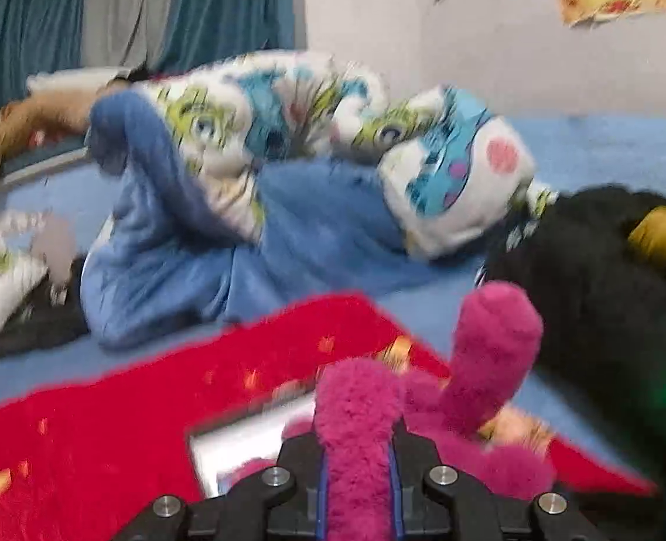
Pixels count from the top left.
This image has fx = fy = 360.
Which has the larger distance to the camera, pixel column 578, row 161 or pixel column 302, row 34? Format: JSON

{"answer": "pixel column 302, row 34"}

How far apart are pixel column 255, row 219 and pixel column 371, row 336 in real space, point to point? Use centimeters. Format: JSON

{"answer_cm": 36.3}

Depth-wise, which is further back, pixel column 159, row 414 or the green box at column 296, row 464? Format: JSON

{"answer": null}

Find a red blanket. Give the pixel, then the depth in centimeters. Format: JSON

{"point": [61, 427], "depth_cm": 35.1}

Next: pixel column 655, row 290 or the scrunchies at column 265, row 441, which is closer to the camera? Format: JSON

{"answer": null}

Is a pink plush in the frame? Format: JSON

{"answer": true}

